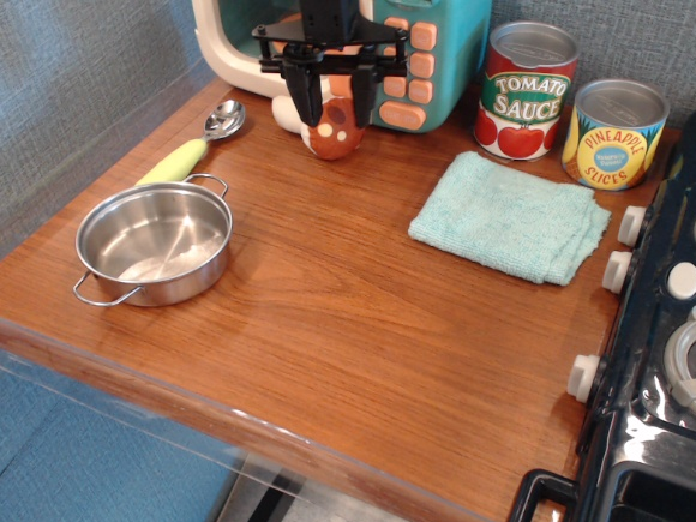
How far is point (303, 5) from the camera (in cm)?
44.3
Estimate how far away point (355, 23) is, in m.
0.473
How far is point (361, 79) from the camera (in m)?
0.475
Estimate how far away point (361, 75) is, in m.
0.473
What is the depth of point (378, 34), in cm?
46.4
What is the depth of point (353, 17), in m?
0.464
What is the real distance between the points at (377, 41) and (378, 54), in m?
0.011
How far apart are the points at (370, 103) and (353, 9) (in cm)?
6.1
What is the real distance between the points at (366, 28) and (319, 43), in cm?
3.3
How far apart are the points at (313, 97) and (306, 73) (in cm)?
2.9
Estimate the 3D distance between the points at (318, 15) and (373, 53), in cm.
4.4
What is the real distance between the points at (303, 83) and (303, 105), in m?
0.018
